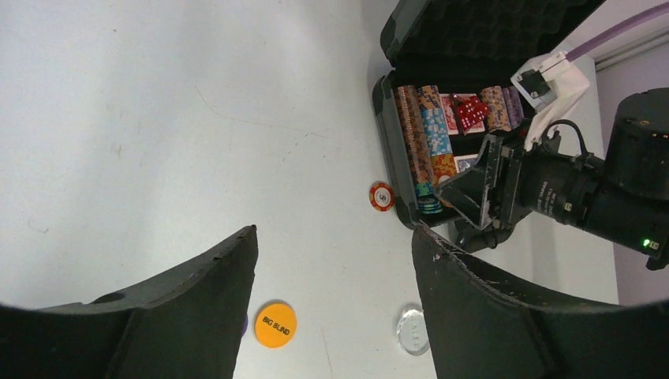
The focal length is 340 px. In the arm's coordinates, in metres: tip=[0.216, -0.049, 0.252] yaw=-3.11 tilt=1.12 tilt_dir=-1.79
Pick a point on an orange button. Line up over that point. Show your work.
Orange button: at (274, 320)
Going straight down, the gripper lands at: (232, 246)
Gap right in the image: about 0.049 m
Gap up in the image: about -0.081 m
Image right, in the arm's axes = (cos(yaw), sin(yaw)) = (cos(-3.11), sin(-3.11)) = (-1.000, -0.032)
Image up, in the arm's axes = (-sin(yaw), cos(yaw)) = (0.032, -1.000)
Move = gap right * image right + gap up * image up = 0.049 * (-1.000, -0.032) + (-0.081) * (0.032, -1.000) = (-0.052, 0.079) m
Target = tip + move = (0.216, -0.049) + (-0.052, 0.079) = (0.164, 0.030) m
Distance to move = sqrt((-0.052)^2 + 0.079^2) = 0.095 m
Lined up to begin with (within 0.02 m)? 0.095 >= 0.02, so no
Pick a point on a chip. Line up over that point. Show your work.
Chip: at (382, 197)
Going straight down, the gripper lands at: (232, 246)
Gap right in the image: about 0.197 m
Gap up in the image: about 0.068 m
Image right, in the arm's axes = (cos(yaw), sin(yaw)) = (cos(-3.11), sin(-3.11)) = (-1.000, -0.032)
Image up, in the arm's axes = (-sin(yaw), cos(yaw)) = (0.032, -1.000)
Move = gap right * image right + gap up * image up = 0.197 * (-1.000, -0.032) + 0.068 * (0.032, -1.000) = (-0.195, -0.074) m
Target = tip + move = (0.216, -0.049) + (-0.195, -0.074) = (0.021, -0.123) m
Distance to move = sqrt((-0.195)^2 + (-0.074)^2) = 0.209 m
Lined up to begin with (within 0.02 m)? 0.209 >= 0.02, so no
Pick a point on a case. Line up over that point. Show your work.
Case: at (458, 43)
Going straight down, the gripper lands at: (232, 246)
Gap right in the image: about 0.278 m
Gap up in the image: about 0.280 m
Image right, in the arm's axes = (cos(yaw), sin(yaw)) = (cos(-3.11), sin(-3.11)) = (-1.000, -0.032)
Image up, in the arm's axes = (-sin(yaw), cos(yaw)) = (0.032, -1.000)
Move = gap right * image right + gap up * image up = 0.278 * (-1.000, -0.032) + 0.280 * (0.032, -1.000) = (-0.269, -0.289) m
Target = tip + move = (0.216, -0.049) + (-0.269, -0.289) = (-0.053, -0.338) m
Distance to move = sqrt((-0.269)^2 + (-0.289)^2) = 0.395 m
Lined up to begin with (within 0.02 m)? 0.395 >= 0.02, so no
